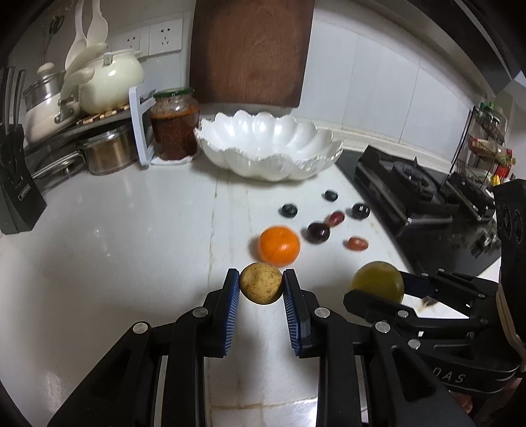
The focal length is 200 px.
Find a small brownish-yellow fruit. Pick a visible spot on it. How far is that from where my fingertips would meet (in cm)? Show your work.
Where the fingertips would meet: pixel (260, 275), depth ~ 13.1 cm
Small brownish-yellow fruit: pixel (260, 280), depth ~ 10.9 cm
Forward = object depth - fingertip depth = 10.9 - 13.1 = -2.2 cm
Right of the fingertips ~ 0.0 cm
Down from the fingertips ~ -0.3 cm
Distance = sqrt(forward**2 + right**2 + down**2) = sqrt((-2.2)**2 + 0.0**2 + (-0.3)**2) = 2.2 cm
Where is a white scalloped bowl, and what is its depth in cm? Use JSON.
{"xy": [263, 146], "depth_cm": 43.5}
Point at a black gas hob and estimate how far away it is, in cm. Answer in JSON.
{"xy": [431, 227], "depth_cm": 29.1}
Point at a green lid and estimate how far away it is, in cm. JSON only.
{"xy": [176, 91], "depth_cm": 28.3}
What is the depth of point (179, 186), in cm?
31.2
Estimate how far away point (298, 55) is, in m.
0.340
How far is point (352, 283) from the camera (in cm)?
14.2
